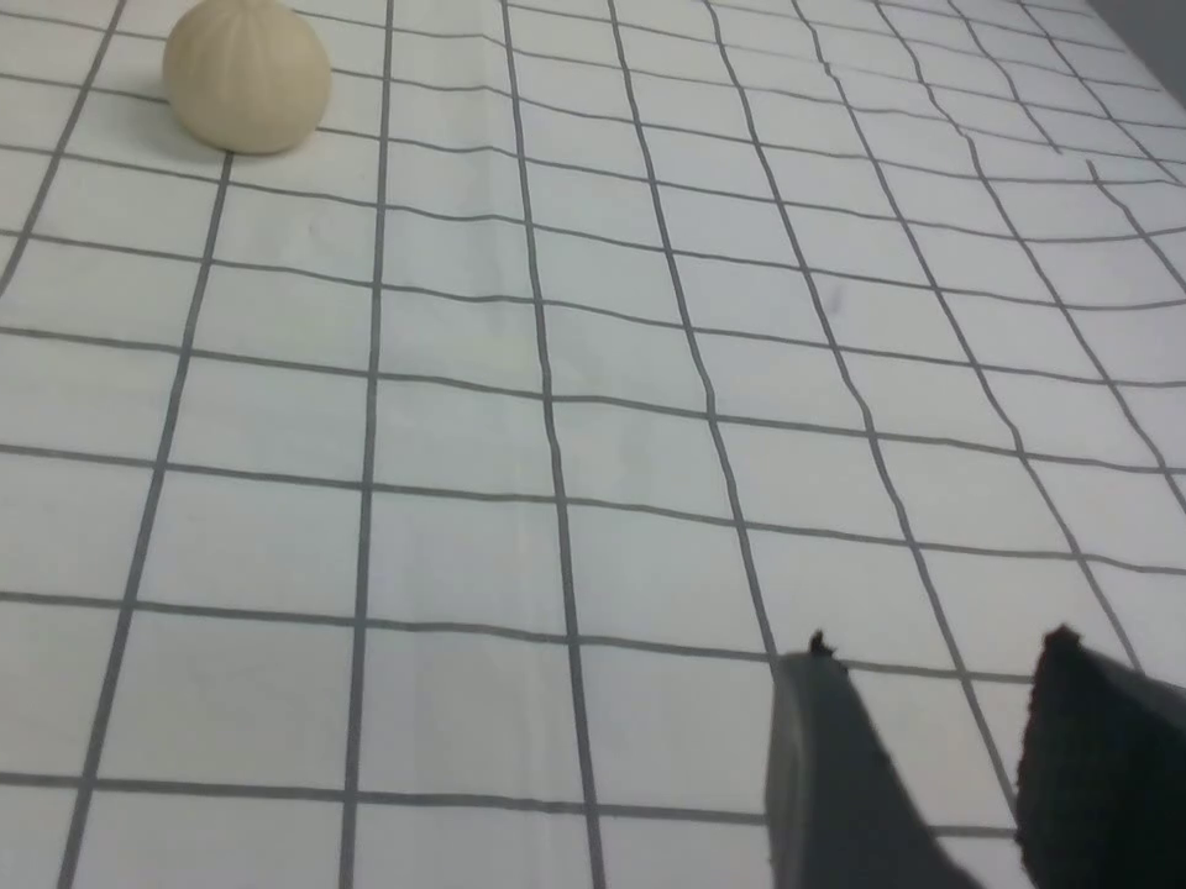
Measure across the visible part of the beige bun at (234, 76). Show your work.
Actual span ≈ 5.1 cm
Endpoints: (163, 76), (330, 76)
Apparent span = 330 − 163 = 167 px
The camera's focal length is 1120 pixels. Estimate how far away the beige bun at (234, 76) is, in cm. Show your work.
Depth = focal length × actual span / apparent span = 1120 × 5.1 / 167 = 34.2 cm
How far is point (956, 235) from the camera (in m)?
0.41
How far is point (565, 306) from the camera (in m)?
0.34
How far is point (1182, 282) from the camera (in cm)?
41.6
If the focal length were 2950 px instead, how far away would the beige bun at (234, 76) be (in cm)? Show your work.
Depth = focal length × actual span / apparent span = 2950 × 5.1 / 167 = 90.1 cm
